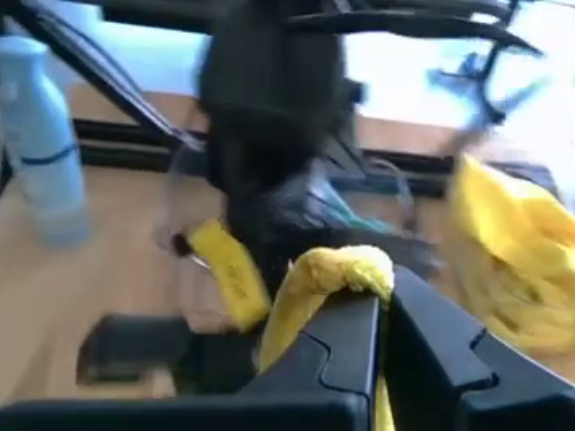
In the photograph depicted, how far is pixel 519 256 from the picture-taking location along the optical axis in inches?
21.31

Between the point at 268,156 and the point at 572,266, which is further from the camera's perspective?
the point at 572,266

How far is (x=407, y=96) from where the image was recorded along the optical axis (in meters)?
2.474

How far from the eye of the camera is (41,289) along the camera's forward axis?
0.574m

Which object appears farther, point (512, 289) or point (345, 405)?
point (512, 289)

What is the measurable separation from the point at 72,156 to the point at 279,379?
0.543m

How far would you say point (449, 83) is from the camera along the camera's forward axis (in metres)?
2.630

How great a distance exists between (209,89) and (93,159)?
1.810 ft

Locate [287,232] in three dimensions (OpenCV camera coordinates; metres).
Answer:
(0.001, 0.008, 0.252)

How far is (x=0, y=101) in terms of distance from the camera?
48.3 centimetres

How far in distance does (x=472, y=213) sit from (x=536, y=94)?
255.5 centimetres

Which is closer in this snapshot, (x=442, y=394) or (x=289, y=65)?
(x=442, y=394)

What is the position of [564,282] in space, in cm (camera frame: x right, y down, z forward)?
(28.0, 6.8, 50.8)

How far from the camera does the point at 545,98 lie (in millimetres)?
2726

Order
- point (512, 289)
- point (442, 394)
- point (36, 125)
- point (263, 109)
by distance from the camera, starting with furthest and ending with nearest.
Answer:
point (512, 289) > point (36, 125) > point (263, 109) > point (442, 394)

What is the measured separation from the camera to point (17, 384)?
1.641 feet

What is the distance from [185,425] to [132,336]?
0.592 feet

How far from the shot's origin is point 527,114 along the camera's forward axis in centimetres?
259.5

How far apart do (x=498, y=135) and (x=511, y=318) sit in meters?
0.415

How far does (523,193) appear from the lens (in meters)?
0.561

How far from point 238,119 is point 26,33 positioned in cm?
50.4

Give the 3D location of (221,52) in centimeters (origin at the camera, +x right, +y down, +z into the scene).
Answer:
(-2.7, -6.7, 21.6)

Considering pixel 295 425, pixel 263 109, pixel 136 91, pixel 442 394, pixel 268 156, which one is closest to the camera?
pixel 295 425
